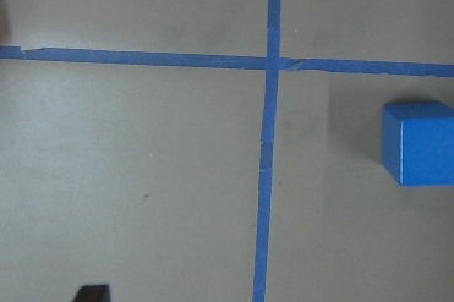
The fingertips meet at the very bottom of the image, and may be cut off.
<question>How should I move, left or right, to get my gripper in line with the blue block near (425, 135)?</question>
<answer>My answer: right.</answer>
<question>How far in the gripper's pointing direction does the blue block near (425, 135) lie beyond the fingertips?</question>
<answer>Estimated 23.3 centimeters.</answer>
